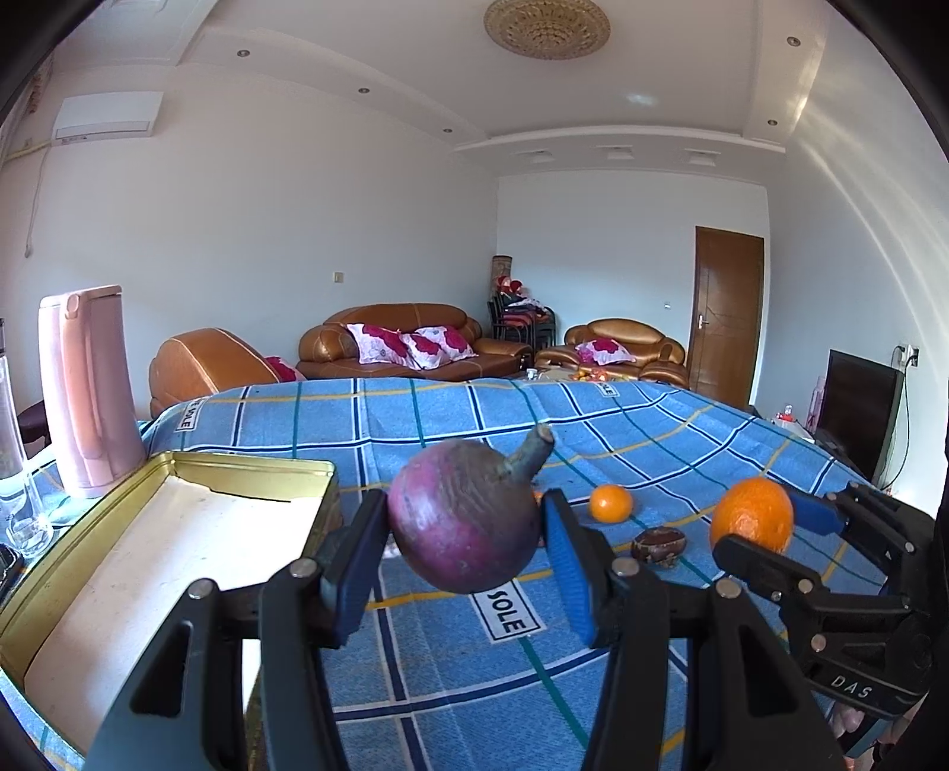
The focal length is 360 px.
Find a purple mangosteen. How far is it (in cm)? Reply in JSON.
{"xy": [466, 522], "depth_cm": 9.6}
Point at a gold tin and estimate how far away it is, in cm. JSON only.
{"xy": [178, 469], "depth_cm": 27.3}
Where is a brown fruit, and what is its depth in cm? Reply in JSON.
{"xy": [659, 544], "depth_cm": 23.1}
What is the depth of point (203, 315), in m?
1.910
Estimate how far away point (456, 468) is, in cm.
10.4
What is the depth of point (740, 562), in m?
0.108
